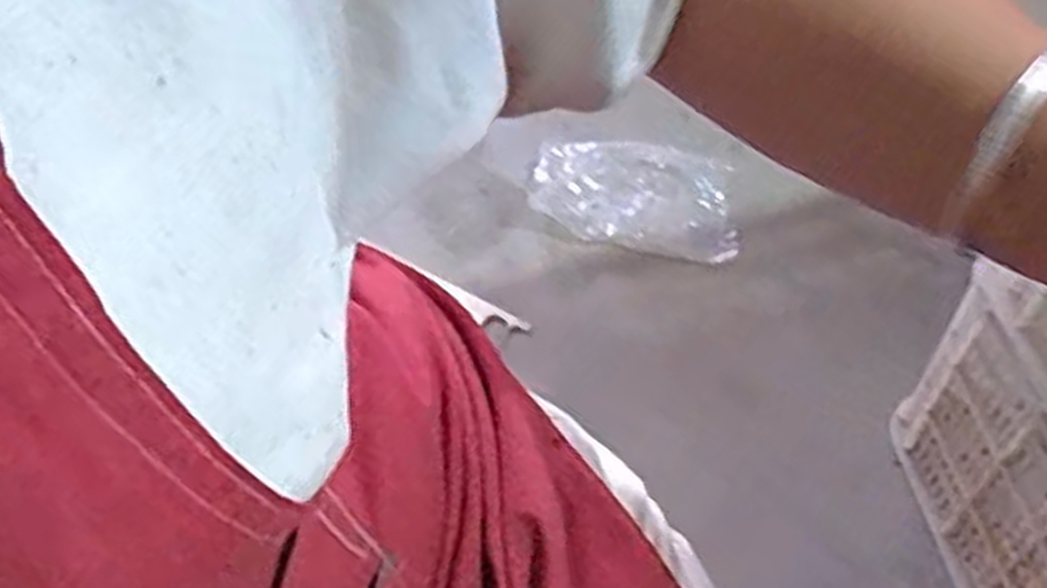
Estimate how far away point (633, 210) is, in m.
1.183
